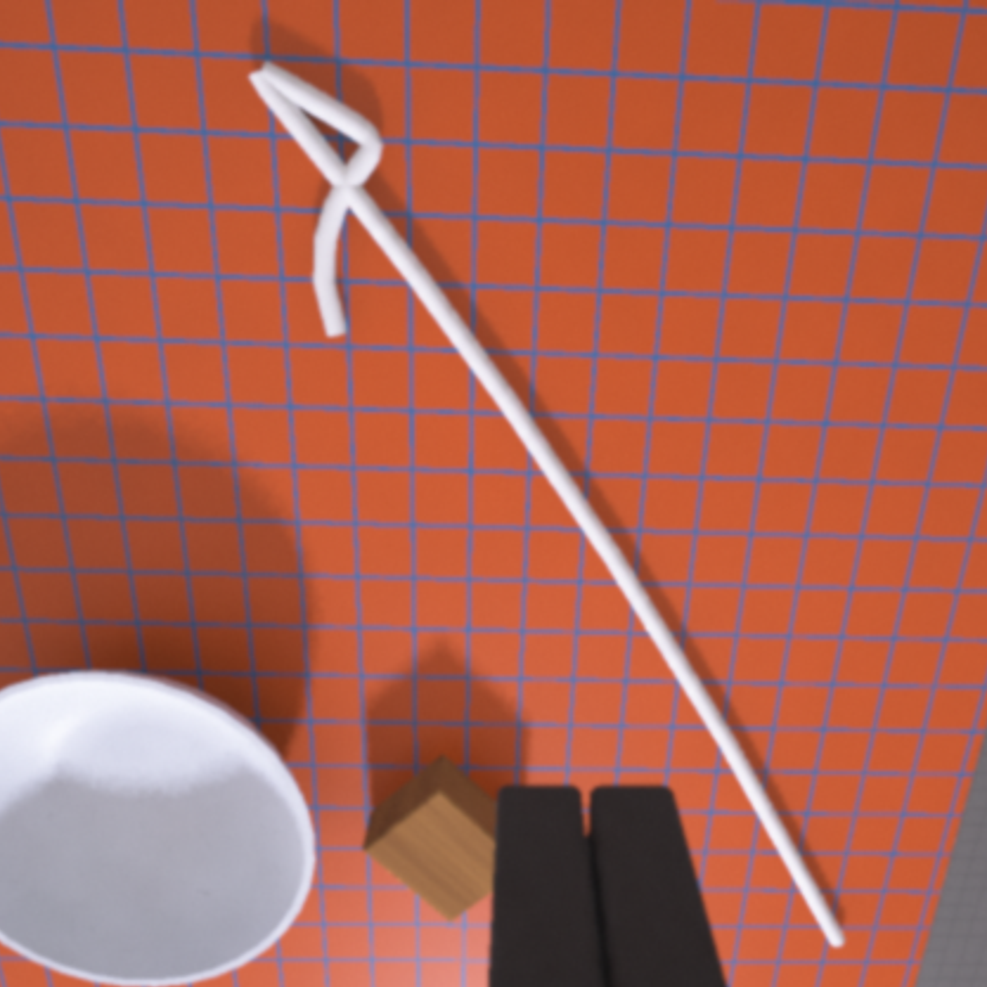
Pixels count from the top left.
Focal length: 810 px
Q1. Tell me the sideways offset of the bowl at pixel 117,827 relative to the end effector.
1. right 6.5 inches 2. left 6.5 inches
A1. 2

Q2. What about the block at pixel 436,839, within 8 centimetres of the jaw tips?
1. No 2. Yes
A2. 1

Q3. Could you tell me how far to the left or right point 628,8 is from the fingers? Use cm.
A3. right 1.9 centimetres

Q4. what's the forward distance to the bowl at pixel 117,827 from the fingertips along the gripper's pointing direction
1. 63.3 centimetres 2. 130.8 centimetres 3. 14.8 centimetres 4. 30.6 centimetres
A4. 3

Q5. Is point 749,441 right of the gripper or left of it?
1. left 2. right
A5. 2

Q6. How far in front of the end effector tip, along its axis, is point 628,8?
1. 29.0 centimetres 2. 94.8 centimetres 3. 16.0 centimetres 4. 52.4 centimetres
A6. 3

